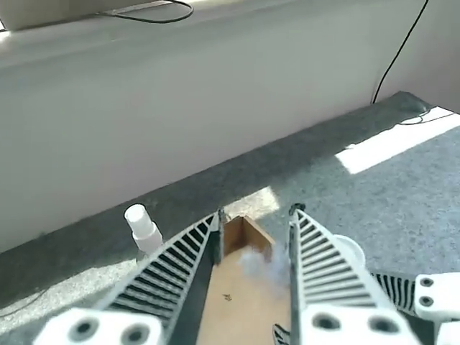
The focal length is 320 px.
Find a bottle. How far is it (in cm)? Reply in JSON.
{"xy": [147, 237], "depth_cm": 27.7}
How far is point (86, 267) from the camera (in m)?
0.415
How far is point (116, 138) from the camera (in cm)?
44.7
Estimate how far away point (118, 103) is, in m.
0.425
